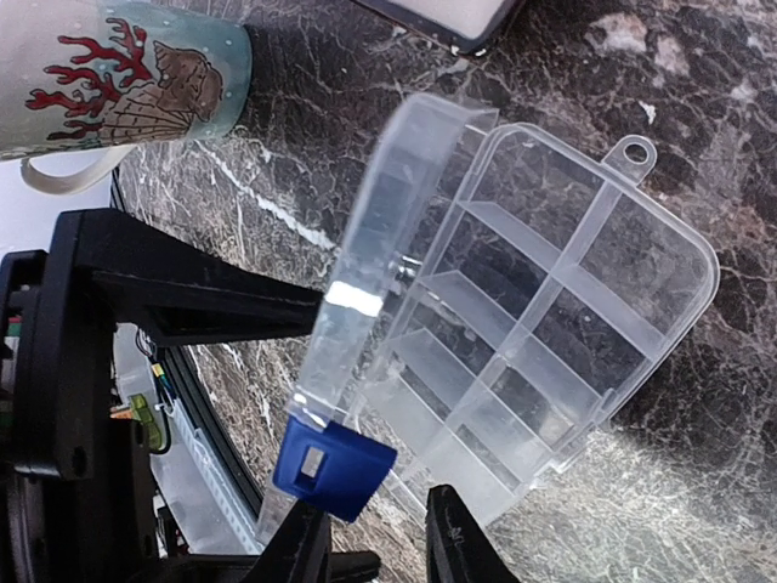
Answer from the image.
In the gripper's camera frame, the direction toward the blue latch is up.
